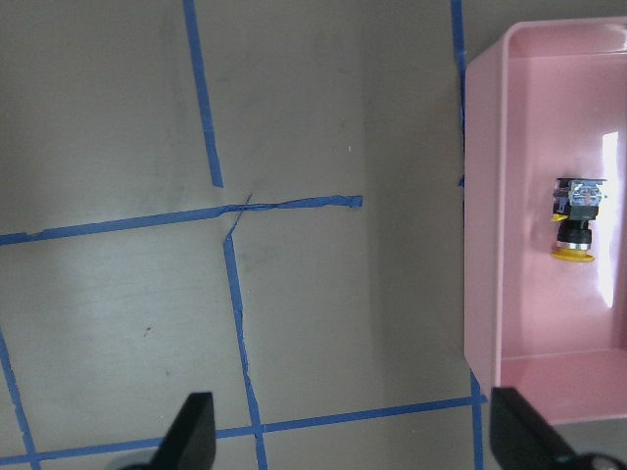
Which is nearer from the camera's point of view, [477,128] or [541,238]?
[477,128]

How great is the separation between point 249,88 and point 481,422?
16.43 inches

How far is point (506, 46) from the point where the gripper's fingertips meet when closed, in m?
0.276

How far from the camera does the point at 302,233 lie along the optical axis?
44.0cm

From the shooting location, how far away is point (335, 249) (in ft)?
1.458

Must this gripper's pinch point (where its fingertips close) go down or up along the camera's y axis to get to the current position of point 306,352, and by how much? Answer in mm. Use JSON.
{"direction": "down", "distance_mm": 62}

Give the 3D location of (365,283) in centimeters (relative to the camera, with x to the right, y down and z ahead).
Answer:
(5.1, 4.7, 45.2)

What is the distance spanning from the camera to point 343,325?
46.1 cm

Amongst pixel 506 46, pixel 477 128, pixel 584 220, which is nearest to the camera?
pixel 506 46

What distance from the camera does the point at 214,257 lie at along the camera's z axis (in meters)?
0.442

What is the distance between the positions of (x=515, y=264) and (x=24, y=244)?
0.479m

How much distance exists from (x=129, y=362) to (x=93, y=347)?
0.039 metres

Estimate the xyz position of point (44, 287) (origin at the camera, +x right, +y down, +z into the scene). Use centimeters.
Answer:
(-26.4, 5.0, 44.4)

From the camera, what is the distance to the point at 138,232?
435 millimetres

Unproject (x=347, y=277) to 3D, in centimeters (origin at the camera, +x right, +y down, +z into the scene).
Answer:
(3.2, 4.1, 45.1)

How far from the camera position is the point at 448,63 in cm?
41.2

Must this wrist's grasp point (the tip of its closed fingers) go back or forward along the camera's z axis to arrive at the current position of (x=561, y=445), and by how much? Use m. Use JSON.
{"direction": "back", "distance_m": 0.049}

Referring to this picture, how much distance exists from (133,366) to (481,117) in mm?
407

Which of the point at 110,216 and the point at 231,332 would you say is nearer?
the point at 110,216

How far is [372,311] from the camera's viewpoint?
459 mm

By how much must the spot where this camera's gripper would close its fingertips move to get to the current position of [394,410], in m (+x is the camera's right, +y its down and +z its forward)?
(0.072, 0.127, 0.322)

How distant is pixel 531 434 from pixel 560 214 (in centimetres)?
35.6

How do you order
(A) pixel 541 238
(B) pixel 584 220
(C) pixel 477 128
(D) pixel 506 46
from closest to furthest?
1. (D) pixel 506 46
2. (C) pixel 477 128
3. (B) pixel 584 220
4. (A) pixel 541 238

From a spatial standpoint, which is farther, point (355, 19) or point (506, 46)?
point (355, 19)

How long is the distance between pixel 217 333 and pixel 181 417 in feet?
1.114

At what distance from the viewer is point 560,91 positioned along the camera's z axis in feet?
1.374

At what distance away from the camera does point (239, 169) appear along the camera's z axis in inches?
16.77
